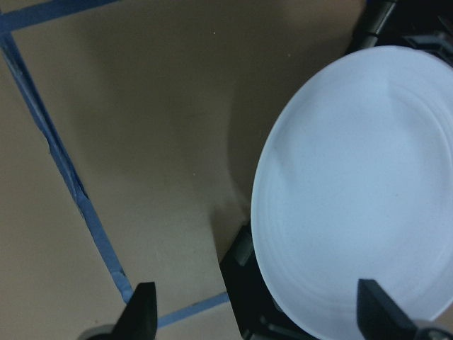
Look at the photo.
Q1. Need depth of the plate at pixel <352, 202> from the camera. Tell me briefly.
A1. Roughly 24.9cm from the viewpoint.

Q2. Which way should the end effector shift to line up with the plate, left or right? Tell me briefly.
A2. Right, I think.

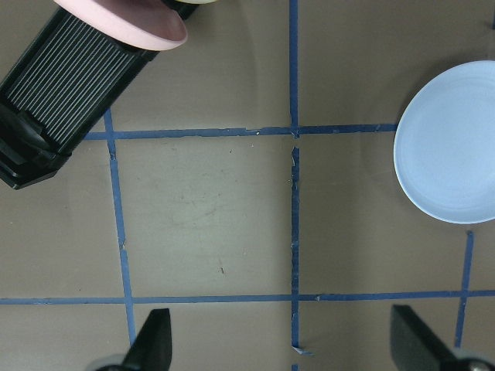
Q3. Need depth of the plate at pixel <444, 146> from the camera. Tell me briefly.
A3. Roughly 46.1cm from the viewpoint.

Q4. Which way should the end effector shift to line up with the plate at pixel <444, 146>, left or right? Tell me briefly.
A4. Right, I think.

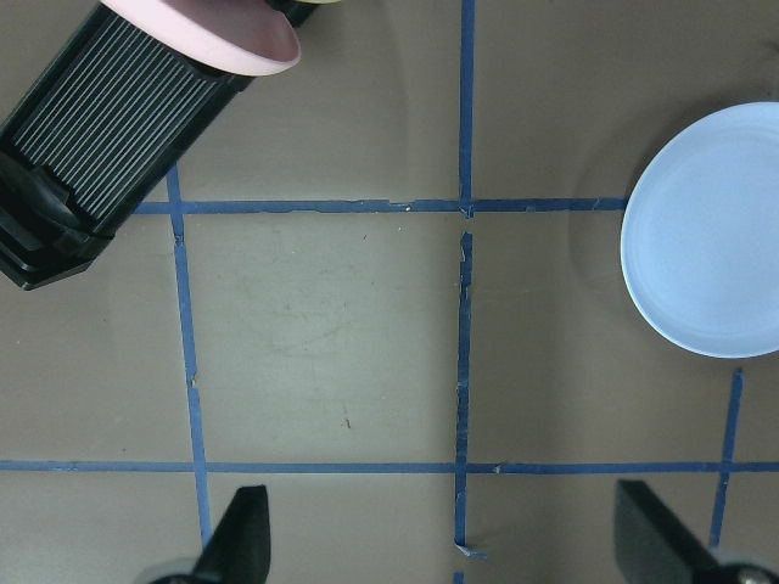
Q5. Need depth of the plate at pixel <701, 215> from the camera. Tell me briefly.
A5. Roughly 45.8cm from the viewpoint.

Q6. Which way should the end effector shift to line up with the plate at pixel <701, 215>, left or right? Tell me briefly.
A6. Right, I think.

